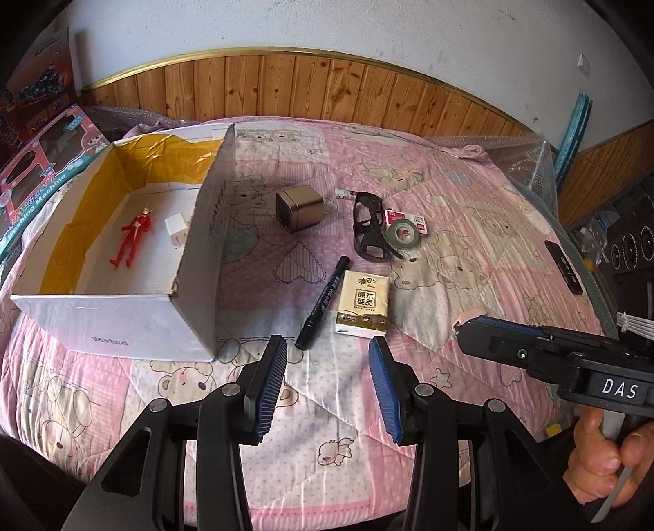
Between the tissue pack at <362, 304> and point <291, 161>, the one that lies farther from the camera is point <291, 161>.
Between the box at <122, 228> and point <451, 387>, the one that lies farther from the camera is the box at <122, 228>.
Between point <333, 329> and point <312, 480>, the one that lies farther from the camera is point <333, 329>.
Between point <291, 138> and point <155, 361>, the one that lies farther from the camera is point <291, 138>.
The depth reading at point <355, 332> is 259 mm.
